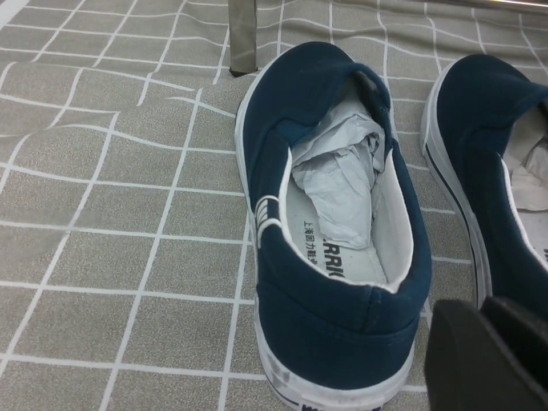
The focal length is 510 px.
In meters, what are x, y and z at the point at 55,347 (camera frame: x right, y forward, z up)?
(-0.098, 0.232, -0.064)

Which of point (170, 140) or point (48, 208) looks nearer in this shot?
point (48, 208)

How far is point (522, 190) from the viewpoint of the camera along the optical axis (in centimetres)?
28.6

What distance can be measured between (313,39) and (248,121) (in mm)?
180

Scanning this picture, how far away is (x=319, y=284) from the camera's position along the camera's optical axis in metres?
0.173

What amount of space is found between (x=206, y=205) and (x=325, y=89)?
0.330 feet

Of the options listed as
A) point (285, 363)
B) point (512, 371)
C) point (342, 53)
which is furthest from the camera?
point (342, 53)

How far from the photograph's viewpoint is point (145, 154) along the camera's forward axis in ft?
1.086

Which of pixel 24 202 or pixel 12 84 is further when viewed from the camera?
pixel 12 84

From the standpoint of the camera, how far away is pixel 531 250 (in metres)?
0.203

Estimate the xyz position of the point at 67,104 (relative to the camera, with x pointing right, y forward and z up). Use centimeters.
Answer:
(-14.6, 36.8, 7.2)

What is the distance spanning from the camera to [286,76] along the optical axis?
1.014ft

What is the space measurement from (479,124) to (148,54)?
10.82 inches

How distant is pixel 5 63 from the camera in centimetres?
39.6

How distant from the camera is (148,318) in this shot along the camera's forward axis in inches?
9.65

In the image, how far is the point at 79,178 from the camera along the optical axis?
31.0 centimetres

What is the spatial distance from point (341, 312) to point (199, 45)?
0.331 m

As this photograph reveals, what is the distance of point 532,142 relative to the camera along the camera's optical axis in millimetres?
285

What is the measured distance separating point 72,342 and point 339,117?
167 millimetres

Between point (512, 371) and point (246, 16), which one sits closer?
point (512, 371)

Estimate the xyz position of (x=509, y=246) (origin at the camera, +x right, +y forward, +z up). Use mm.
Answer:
(97, 213, -17)

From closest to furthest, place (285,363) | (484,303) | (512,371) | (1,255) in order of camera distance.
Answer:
(512,371) < (484,303) < (285,363) < (1,255)

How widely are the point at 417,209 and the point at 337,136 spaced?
6.3 centimetres
